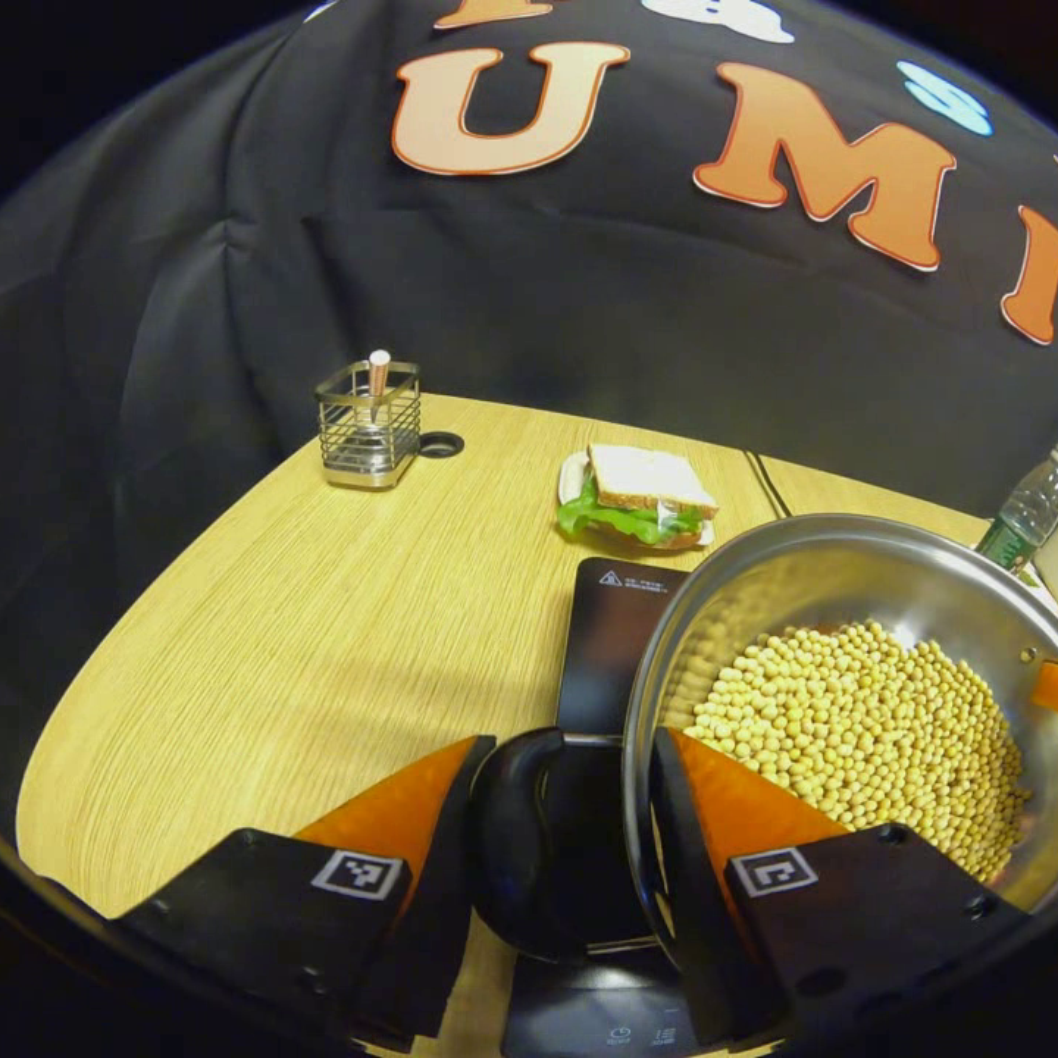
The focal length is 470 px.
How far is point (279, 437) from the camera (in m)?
0.680
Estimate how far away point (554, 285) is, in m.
0.525
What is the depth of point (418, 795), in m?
0.096
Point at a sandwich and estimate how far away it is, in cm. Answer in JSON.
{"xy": [635, 494], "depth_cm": 38.0}
